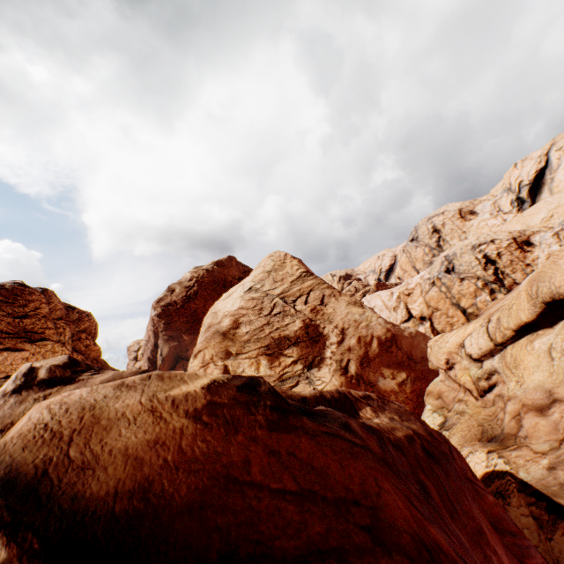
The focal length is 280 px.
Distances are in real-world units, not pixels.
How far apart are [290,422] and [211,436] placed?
1307 mm

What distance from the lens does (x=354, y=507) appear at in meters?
4.08

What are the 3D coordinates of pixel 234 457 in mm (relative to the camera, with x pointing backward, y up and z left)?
(-3895, -2428, 651)

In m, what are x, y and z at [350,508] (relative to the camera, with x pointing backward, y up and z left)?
(-4.04, -3.25, -0.98)

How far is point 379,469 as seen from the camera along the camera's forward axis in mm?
4957

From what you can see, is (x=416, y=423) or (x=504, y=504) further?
(x=504, y=504)

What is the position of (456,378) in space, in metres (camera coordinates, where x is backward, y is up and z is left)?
(-19.78, -6.77, -12.27)

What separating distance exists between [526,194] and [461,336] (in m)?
76.2

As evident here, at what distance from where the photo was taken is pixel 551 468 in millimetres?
11172

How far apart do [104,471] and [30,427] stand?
1405 mm

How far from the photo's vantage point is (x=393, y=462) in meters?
6.47

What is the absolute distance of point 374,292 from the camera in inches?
3076

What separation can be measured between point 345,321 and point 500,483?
788 inches

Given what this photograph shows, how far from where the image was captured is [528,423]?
42.5ft

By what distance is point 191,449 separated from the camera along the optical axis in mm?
3863

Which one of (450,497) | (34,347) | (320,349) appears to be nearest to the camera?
(450,497)

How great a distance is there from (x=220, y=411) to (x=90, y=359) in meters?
33.4

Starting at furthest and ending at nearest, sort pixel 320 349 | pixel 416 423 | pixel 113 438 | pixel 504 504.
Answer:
pixel 320 349 → pixel 504 504 → pixel 416 423 → pixel 113 438

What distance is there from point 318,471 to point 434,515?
10.4 feet

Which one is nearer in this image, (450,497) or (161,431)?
(161,431)

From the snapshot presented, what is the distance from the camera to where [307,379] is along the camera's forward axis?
28.5m

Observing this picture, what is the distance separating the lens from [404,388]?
2766 centimetres

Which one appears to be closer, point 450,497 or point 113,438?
point 113,438
